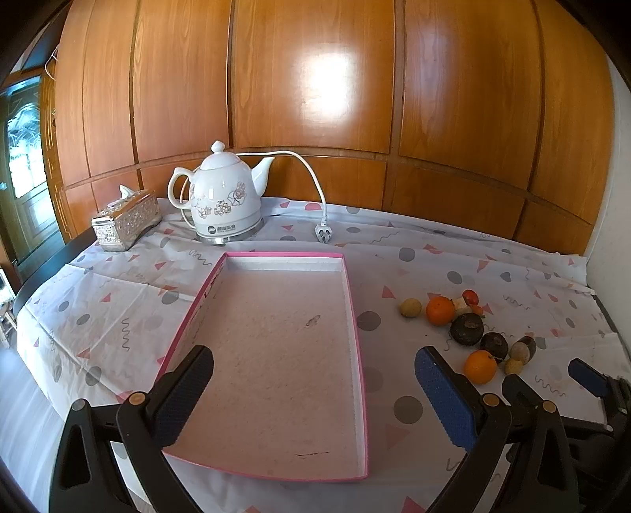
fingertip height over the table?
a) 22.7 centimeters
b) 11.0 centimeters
b
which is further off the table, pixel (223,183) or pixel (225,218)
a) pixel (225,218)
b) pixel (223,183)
b
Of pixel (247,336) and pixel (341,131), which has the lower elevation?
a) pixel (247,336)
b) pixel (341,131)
a
